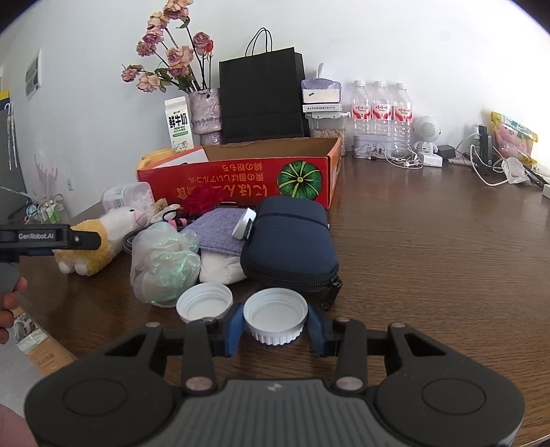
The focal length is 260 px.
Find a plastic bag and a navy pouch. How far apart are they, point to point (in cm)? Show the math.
Plastic bag: at (165, 269), depth ≈ 17.3 cm
Navy pouch: at (289, 249), depth ≈ 18.0 cm
Offset across the image ≈ 9.1 cm
Depth offset = 18.0 − 17.3 = 0.7 cm
Straight-line distance = √(offset across the image² + depth offset²) = √(9.1² + 0.7²) = 9.1 cm
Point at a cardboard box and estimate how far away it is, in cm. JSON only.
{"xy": [302, 168], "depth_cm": 30.8}
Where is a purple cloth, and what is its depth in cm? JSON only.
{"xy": [215, 227], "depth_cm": 25.3}
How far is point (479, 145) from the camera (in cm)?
54.2
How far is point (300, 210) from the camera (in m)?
0.23
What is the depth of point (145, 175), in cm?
38.3
